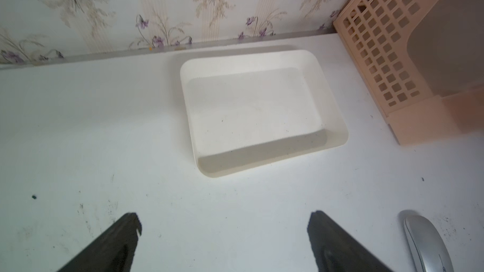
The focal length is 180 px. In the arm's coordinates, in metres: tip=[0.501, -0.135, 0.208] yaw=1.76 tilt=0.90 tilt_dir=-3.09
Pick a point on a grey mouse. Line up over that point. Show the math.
Grey mouse: at (433, 263)
Spot straight below the gripper: (204, 209)
Offset right in the picture ≈ 0.389 m
Offset up in the picture ≈ -0.080 m
Picture right, in the arm's axes = (cos(yaw), sin(yaw)) = (cos(1.76), sin(1.76)) = (-0.188, 0.982)
Picture up, in the arm's axes = (-sin(yaw), cos(yaw)) = (-0.982, -0.188)
Move = offset right × picture right + offset up × picture up = 0.389 × (-0.188, 0.982) + (-0.080) × (-0.982, -0.188) = (0.005, 0.397) m
New position = tip + move = (0.501, -0.135) + (0.005, 0.397) = (0.506, 0.262) m
Distance to move = √(0.005² + 0.397²) = 0.397 m
Lined up before the move (within 0.02 m)? 0.397 ≥ 0.02, so no
